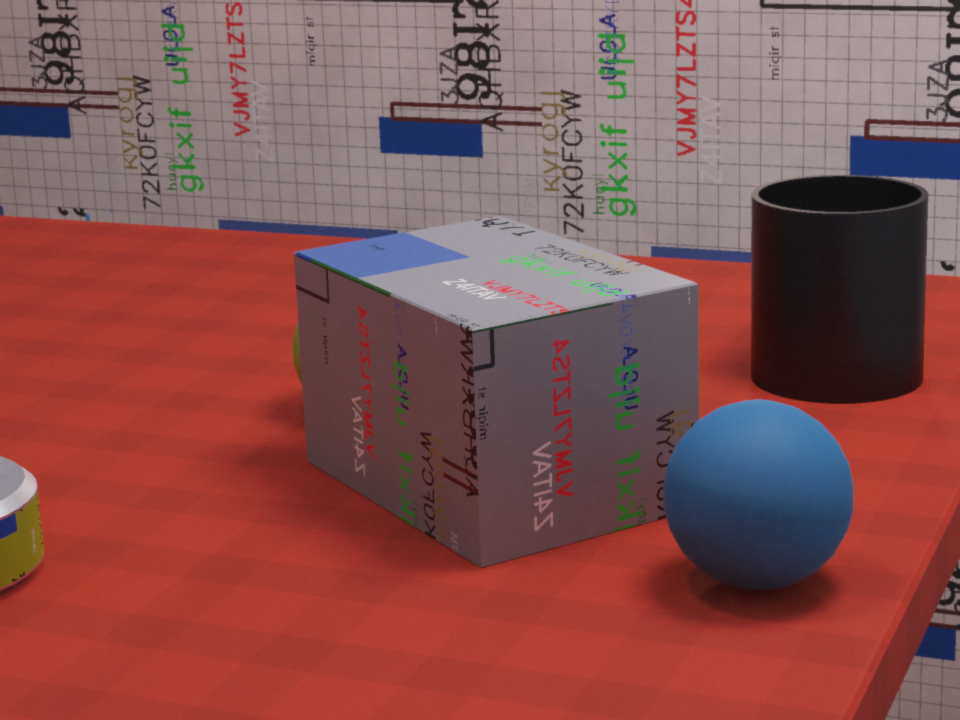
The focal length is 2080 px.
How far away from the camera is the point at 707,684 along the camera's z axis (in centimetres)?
66.7

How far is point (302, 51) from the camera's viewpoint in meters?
1.48

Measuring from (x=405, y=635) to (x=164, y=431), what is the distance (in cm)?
25.1

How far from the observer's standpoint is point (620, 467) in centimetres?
78.6

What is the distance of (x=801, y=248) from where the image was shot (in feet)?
3.00

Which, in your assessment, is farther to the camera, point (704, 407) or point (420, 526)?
point (704, 407)

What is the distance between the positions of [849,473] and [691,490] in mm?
57

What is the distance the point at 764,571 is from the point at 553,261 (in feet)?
0.56

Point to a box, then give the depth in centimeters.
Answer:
(496,382), 74.7 centimeters

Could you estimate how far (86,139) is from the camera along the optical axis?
61.97 inches

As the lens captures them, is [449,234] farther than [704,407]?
No

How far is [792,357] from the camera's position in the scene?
93.1 cm

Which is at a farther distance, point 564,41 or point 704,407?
point 564,41

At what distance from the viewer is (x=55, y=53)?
1.56 meters

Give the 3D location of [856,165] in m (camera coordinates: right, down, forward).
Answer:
(0.245, -0.127, 1.356)

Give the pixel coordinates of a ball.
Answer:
(758, 494)

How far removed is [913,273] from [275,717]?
400mm

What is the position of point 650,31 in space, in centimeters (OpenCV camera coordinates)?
(11.3, -21.8, 138.3)

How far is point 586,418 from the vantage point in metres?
0.77
